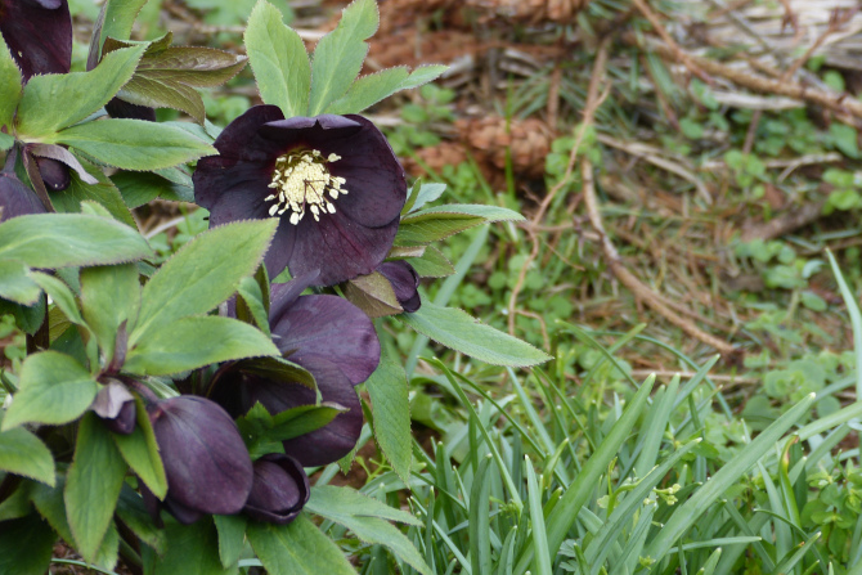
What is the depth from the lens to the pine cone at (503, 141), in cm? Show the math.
Opposite edges: (457, 127), (550, 146)
Real span parallel to the image plane ~ 4.2 cm
Span in the image = sqrt((550 - 457)**2 + (146 - 127)**2) = 95 px
Focal length ~ 3780 px
Depth = focal length * real span / span in the image = 3780 * 4.2 / 95 = 167.1 cm
